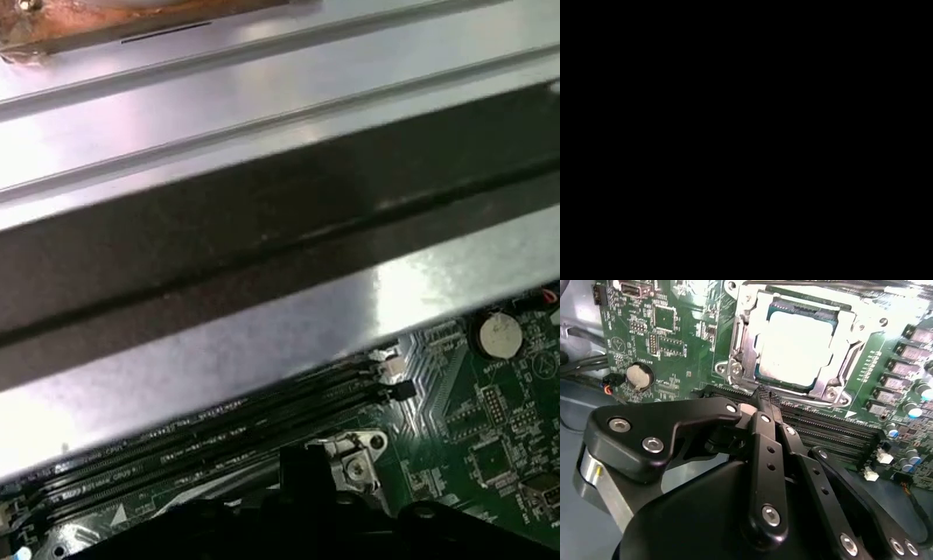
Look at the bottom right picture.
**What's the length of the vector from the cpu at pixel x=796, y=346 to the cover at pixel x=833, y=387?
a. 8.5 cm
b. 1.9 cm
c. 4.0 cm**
c

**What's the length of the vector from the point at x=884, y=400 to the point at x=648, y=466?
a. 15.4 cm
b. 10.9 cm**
a

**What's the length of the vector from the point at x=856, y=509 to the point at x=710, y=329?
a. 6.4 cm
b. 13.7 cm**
b

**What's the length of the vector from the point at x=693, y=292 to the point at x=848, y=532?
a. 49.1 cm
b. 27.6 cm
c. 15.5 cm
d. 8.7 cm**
c

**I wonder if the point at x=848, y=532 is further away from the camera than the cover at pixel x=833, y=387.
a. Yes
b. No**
b

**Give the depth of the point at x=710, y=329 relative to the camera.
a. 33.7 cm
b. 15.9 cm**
b

